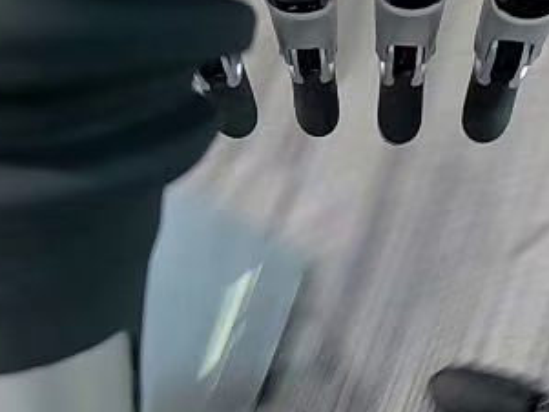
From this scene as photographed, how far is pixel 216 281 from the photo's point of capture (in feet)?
1.55

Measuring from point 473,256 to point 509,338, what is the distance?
0.313ft

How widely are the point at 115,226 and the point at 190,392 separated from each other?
43.6 centimetres

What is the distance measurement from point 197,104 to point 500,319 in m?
0.55

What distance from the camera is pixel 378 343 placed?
2.007ft

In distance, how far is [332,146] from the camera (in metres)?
0.72

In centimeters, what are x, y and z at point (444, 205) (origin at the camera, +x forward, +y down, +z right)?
(62.7, -0.1, 18.9)

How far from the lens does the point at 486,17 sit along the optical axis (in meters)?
0.14

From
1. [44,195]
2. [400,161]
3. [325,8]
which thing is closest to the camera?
[44,195]

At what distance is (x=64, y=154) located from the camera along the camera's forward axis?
0.07 metres

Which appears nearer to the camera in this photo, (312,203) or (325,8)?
(325,8)

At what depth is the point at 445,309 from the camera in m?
0.59

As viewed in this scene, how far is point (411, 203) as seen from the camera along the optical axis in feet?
2.12

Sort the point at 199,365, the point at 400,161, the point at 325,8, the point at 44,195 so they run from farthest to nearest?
the point at 400,161
the point at 199,365
the point at 325,8
the point at 44,195

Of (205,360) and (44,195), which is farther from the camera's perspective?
(205,360)

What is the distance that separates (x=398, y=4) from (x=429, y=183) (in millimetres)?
518

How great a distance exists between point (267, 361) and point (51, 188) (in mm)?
512

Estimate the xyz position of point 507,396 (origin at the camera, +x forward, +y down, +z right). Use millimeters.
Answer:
(487, 174, 212)

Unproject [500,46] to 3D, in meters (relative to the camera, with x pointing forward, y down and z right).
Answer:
(0.147, -0.041, 0.058)

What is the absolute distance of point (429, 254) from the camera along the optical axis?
0.62m

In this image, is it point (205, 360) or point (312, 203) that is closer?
point (205, 360)

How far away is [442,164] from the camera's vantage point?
25.29 inches
